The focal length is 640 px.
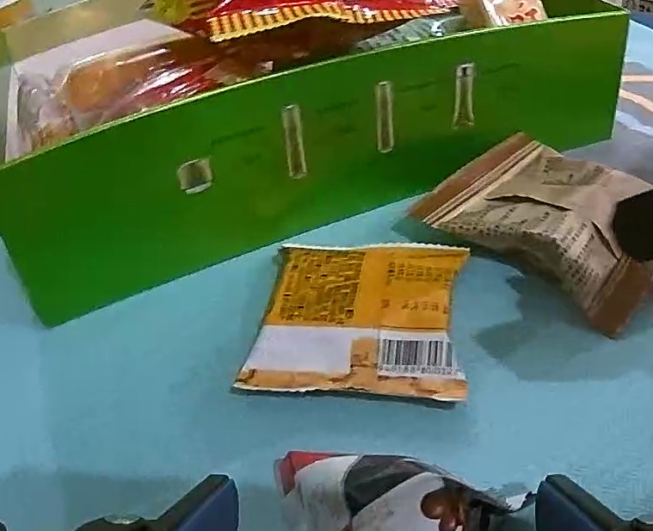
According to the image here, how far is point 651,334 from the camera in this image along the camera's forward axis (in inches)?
7.83

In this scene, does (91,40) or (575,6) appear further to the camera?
(91,40)

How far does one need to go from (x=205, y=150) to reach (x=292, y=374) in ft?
0.277

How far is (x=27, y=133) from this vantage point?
0.263m

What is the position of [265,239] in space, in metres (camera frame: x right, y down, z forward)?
(-0.024, -0.010, 0.254)

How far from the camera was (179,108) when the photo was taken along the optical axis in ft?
0.680

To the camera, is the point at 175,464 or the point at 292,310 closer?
the point at 175,464

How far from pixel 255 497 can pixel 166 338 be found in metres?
0.074

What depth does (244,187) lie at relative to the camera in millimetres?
236

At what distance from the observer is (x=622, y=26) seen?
262 mm

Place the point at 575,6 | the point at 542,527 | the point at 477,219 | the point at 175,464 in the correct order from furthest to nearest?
the point at 575,6 > the point at 477,219 > the point at 175,464 > the point at 542,527

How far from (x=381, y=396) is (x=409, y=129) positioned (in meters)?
0.113

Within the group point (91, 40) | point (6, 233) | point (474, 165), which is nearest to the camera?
point (6, 233)

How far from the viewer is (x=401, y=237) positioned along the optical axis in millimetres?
250

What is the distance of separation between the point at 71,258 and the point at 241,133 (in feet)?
0.246

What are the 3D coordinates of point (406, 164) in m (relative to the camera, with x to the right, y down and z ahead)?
(0.032, -0.041, 0.261)

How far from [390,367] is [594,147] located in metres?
0.178

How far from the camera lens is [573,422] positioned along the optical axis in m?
0.176

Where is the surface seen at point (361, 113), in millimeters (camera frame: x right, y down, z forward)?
(13, -57, 238)

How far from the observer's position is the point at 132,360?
8.47 inches

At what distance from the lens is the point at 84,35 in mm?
360

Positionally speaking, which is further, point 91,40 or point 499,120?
point 91,40
